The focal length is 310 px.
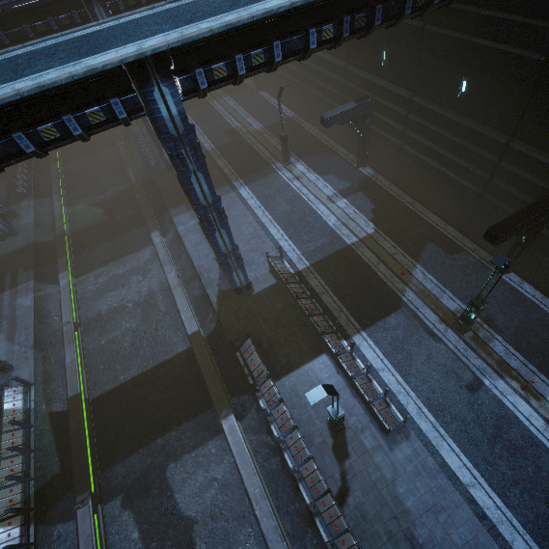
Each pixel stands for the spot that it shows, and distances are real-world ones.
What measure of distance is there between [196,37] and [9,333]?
20.0 metres

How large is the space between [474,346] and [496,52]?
40.4ft

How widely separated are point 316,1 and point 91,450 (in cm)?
2035

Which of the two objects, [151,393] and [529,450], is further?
[151,393]

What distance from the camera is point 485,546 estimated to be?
10.1m

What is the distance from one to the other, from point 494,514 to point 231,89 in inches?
1594

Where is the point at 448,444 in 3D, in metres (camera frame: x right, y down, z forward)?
(6.84, 6.68, 11.99)

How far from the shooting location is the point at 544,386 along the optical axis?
1262 cm

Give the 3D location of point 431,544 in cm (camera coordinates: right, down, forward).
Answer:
(535, 919, 1039)

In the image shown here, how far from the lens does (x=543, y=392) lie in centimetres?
1252

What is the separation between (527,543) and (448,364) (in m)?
6.15

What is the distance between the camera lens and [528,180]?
518 inches

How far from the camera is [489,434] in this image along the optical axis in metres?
11.9

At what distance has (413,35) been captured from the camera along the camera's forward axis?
1490 centimetres

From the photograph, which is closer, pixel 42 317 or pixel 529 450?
pixel 529 450

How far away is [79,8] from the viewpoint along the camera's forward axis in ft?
60.2

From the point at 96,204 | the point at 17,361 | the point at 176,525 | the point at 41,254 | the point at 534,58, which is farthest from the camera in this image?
the point at 96,204

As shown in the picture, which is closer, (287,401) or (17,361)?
(287,401)

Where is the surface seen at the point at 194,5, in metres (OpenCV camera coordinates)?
(-2.65, -8.94, 10.31)

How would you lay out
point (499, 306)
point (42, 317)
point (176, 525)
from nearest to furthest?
point (176, 525) → point (499, 306) → point (42, 317)

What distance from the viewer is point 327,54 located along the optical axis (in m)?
22.0

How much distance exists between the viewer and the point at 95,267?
2271 centimetres

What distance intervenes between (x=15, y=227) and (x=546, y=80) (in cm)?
3408
